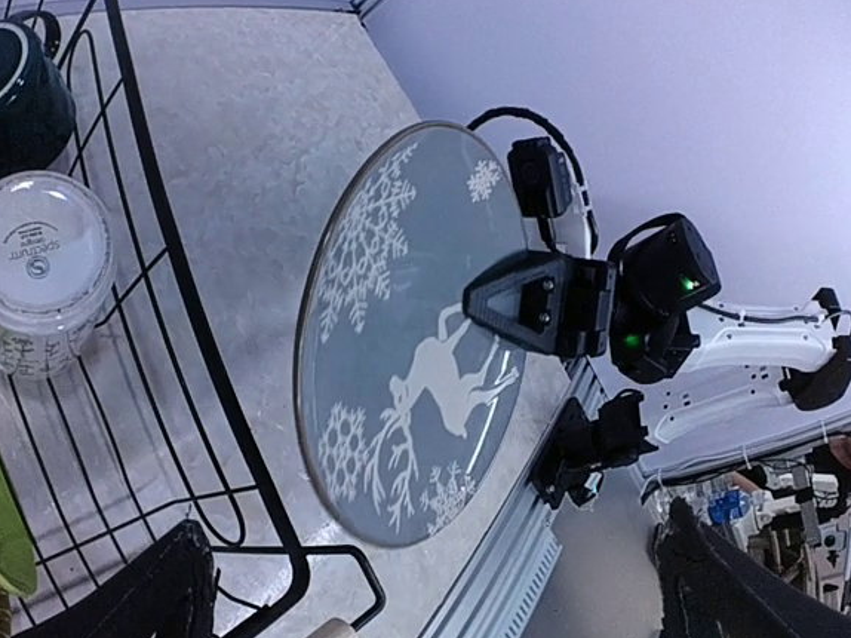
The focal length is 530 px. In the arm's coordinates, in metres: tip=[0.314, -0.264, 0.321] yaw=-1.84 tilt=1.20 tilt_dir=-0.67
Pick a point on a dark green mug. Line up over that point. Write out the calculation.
Dark green mug: at (12, 95)
Going straight down, the gripper lands at: (107, 547)
Offset right in the picture ≈ -0.159 m
Offset up in the picture ≈ 0.214 m
Picture right, in the arm's axes = (cos(yaw), sin(yaw)) = (cos(-1.84), sin(-1.84)) = (-0.266, -0.964)
Picture up, in the arm's axes = (-sin(yaw), cos(yaw)) = (0.964, -0.266)
Move = offset right × picture right + offset up × picture up = -0.159 × (-0.266, -0.964) + 0.214 × (0.964, -0.266) = (0.249, 0.096) m
Target = tip + move = (0.314, -0.264) + (0.249, 0.096) = (0.563, -0.168) m
Length of the move = √(0.249² + 0.096²) = 0.267 m
Lined up before the move (within 0.02 m)? 0.267 ≥ 0.02, so no
